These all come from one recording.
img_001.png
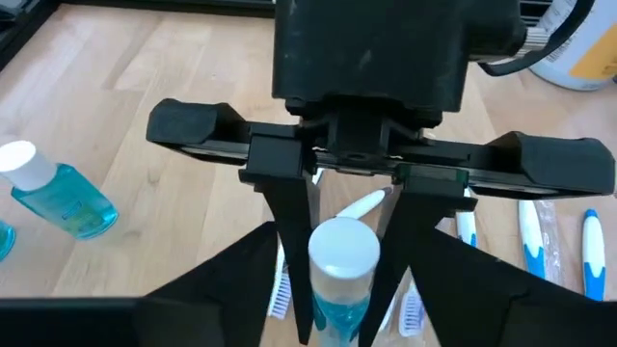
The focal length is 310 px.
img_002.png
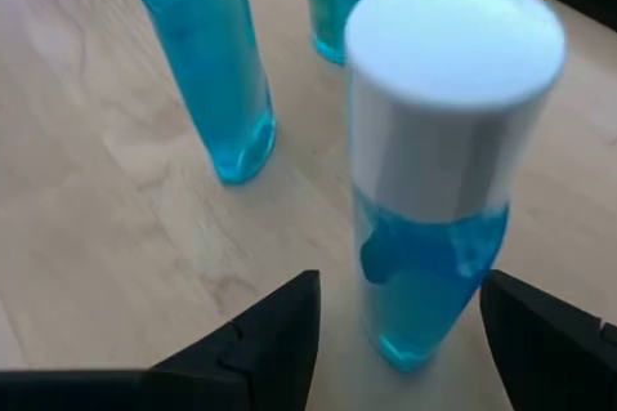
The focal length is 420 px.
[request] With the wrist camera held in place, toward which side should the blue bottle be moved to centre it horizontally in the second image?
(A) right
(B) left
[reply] A
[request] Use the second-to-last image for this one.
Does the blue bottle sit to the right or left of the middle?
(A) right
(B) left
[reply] B
